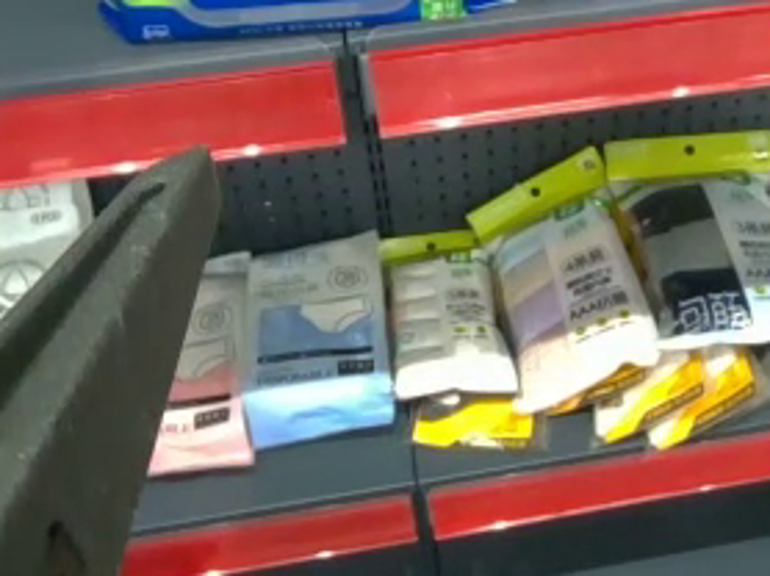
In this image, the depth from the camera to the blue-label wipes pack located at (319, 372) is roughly 75.1 centimetres.
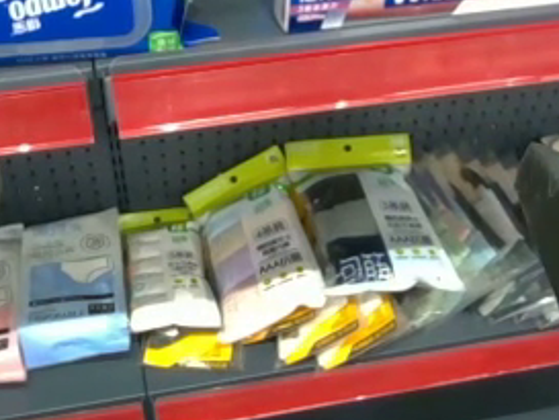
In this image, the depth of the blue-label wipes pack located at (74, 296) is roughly 76.6 centimetres.
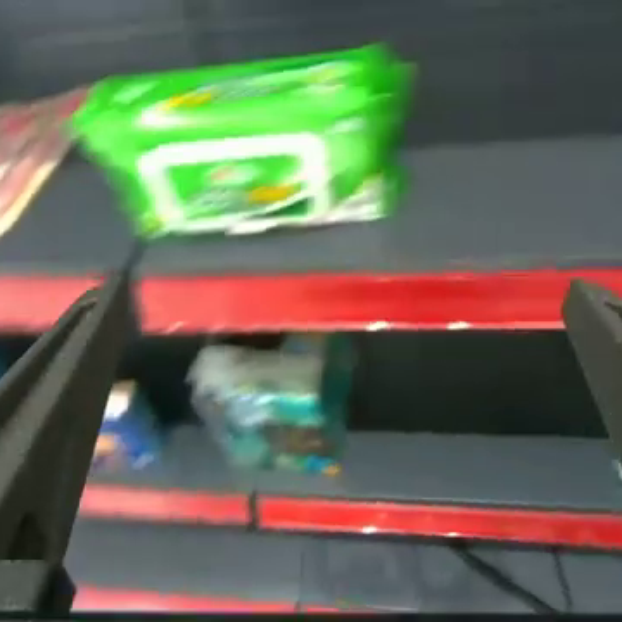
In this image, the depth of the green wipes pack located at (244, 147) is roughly 34.6 centimetres.
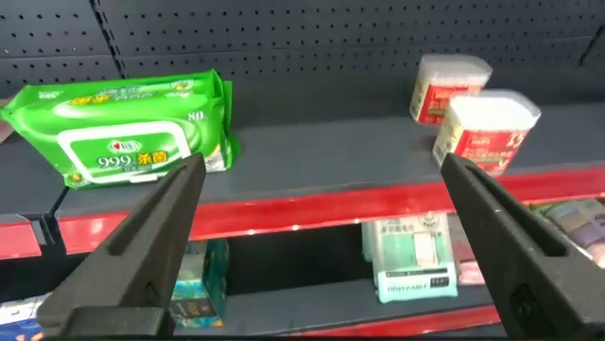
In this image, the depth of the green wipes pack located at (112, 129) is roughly 29.5 centimetres.
